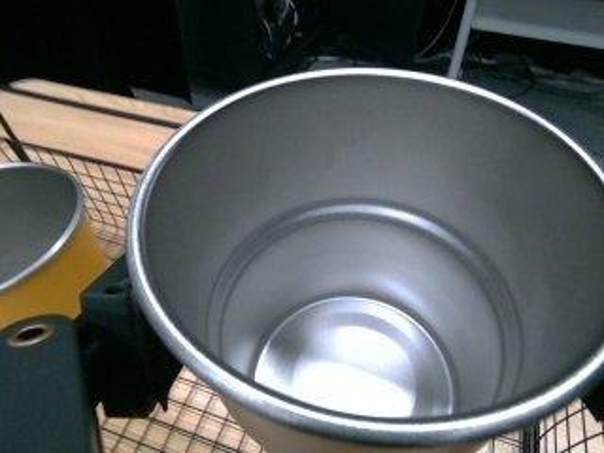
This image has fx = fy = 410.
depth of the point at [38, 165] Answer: 21.3 cm.
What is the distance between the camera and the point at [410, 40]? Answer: 143.0 cm.
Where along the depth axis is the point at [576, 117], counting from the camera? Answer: 151.6 cm.
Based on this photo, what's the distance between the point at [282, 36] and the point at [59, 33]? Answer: 80.0 cm.
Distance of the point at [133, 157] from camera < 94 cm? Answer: Yes.
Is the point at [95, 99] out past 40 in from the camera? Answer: No.
